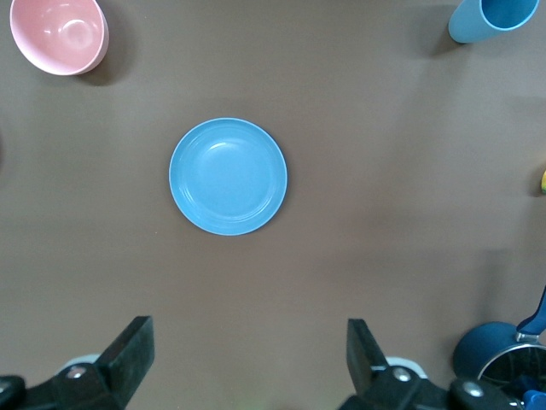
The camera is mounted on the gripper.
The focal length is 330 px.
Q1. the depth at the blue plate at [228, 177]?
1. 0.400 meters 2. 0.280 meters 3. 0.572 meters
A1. 3. 0.572 meters

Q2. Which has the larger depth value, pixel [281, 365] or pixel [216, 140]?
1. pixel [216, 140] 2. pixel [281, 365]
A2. 2. pixel [281, 365]

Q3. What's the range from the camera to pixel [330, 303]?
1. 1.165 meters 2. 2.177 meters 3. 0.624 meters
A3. 3. 0.624 meters

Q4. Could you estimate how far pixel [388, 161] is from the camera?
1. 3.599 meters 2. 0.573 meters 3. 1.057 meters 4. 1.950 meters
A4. 2. 0.573 meters

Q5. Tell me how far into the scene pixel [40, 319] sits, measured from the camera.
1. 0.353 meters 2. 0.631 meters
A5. 2. 0.631 meters

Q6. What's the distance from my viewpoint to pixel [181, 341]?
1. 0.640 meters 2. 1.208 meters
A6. 1. 0.640 meters

